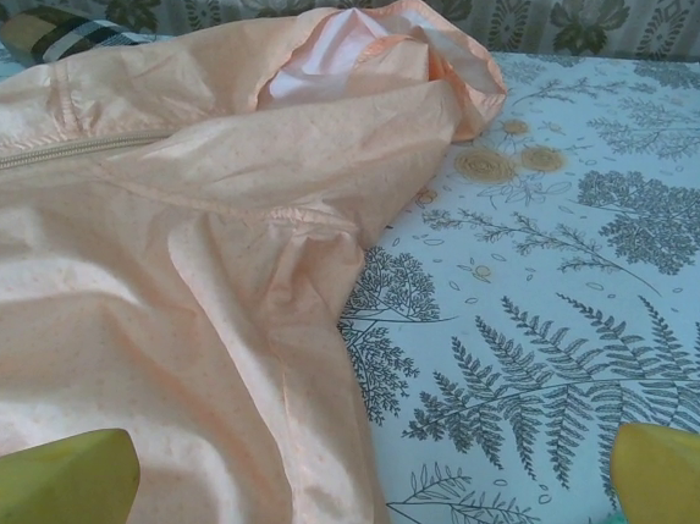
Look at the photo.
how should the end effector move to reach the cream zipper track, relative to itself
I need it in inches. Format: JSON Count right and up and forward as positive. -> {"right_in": -5.2, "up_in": 1.0, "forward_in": 7.9}
